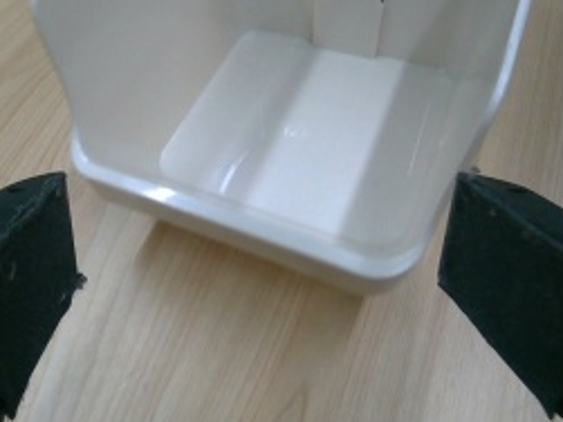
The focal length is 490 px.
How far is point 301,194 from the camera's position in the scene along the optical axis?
0.240 metres

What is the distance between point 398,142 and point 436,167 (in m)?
0.023

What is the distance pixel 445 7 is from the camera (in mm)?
258

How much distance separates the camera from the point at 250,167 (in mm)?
249

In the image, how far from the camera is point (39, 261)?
0.083m

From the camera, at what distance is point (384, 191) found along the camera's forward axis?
9.46 inches

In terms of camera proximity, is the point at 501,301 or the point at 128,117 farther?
the point at 128,117

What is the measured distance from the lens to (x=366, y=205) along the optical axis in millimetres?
236

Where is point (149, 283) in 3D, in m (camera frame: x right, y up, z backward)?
(-0.060, -0.033, -0.216)

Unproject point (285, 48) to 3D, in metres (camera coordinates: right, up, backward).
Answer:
(0.002, 0.099, -0.297)

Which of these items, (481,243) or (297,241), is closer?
(481,243)

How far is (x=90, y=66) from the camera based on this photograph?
192mm

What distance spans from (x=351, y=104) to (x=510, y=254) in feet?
0.635

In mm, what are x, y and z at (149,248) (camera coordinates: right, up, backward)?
(-63, -18, -226)

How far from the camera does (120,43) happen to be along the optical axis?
0.673 ft

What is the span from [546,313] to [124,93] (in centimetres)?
18.9

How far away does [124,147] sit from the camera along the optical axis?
0.224 meters

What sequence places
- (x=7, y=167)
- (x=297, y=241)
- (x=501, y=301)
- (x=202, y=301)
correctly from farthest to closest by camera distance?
(x=7, y=167)
(x=202, y=301)
(x=297, y=241)
(x=501, y=301)

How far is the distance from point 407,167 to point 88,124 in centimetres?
15.2

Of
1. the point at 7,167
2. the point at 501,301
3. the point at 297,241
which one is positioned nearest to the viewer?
the point at 501,301

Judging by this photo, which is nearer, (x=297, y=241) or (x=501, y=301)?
(x=501, y=301)

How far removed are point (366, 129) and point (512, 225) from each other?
179mm
